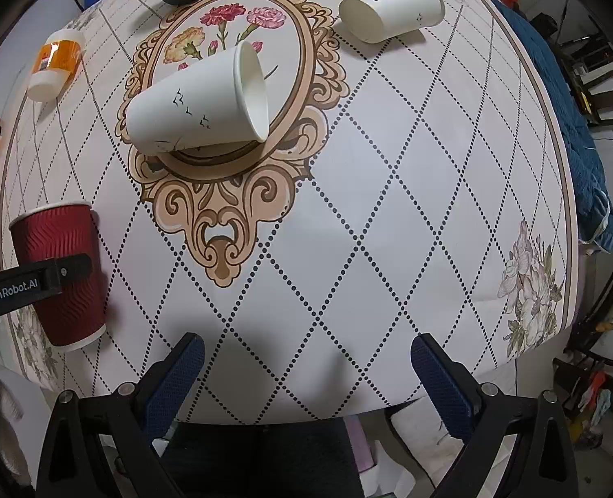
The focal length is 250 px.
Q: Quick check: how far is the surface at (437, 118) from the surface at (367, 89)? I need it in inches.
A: 2.7 inches or so.
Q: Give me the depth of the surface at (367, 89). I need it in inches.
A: 7.0 inches from the camera.
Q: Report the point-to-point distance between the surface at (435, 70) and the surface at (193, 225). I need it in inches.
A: Approximately 10.6 inches.
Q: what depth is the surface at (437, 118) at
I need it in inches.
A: It's about 7.2 inches away.
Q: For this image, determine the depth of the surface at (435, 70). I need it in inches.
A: Roughly 7.1 inches from the viewpoint.
